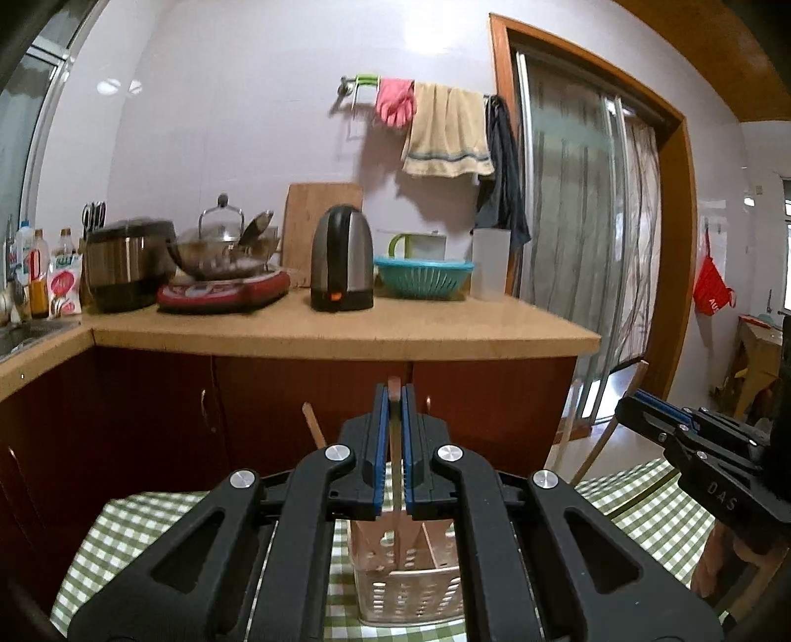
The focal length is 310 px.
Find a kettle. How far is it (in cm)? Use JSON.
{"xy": [341, 259], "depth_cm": 62.0}
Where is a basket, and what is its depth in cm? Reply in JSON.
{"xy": [410, 277], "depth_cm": 79.2}
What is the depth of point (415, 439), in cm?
8.4
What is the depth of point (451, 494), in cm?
6.5
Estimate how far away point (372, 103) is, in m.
0.89
